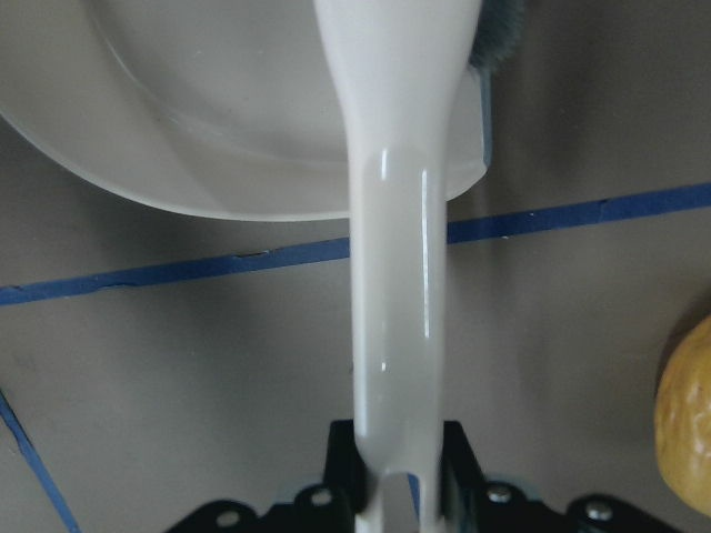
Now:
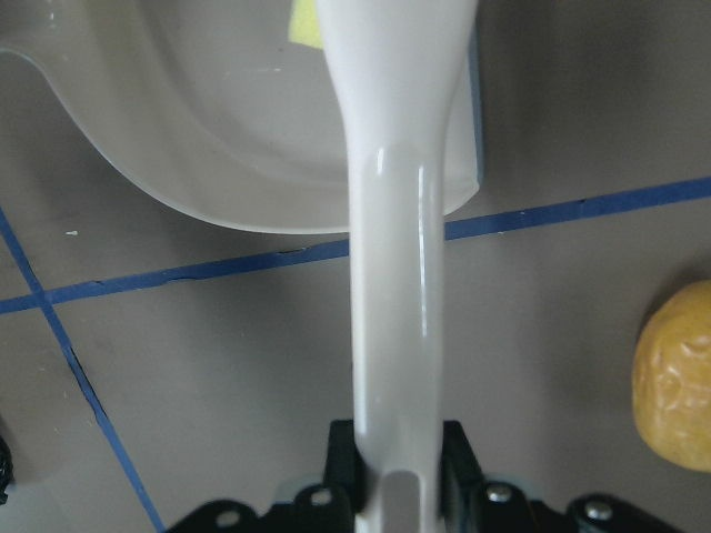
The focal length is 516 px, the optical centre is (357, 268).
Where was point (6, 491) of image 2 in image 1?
out of view
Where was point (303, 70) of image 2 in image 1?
[266, 28]
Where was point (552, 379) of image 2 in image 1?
[558, 409]
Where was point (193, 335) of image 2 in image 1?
[133, 353]
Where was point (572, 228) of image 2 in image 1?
[591, 233]
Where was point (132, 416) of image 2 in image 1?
[62, 446]
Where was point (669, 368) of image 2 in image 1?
[708, 405]
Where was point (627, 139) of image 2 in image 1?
[663, 126]
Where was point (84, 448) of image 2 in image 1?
[7, 480]
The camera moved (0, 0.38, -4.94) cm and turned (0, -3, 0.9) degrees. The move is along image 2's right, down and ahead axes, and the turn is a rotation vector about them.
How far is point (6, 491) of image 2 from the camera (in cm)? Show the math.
Match in image 1: out of view, so can't triangulate
Estimated depth ≈ 44.6 cm
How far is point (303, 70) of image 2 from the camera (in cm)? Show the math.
Match in image 1: (266, 28)
Lens distortion: small
Without the rotation = (266, 28) rotated by (0, 3, -0.9) degrees = (290, 31)
Parallax in y = 31 - 70 = -39 px
Pixels from centre = 31 - 268 = -237 px
Depth = (focal length * move down - pixels from centre * move ahead) / parallax = (516 * 0.38 - (-237) * (-4.94)) / (-39) = (196.08 - 1170.78) / (-39) = -974.7 / (-39) = 25.0 cm
